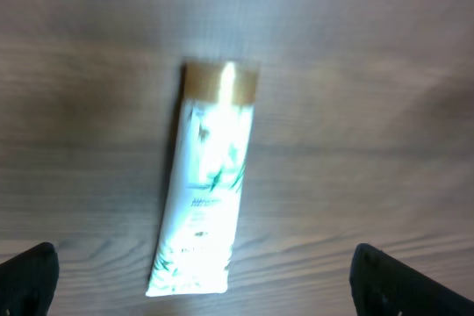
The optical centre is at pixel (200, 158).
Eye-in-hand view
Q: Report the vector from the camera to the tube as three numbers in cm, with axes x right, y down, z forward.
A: -0.2, 5.4, 21.2
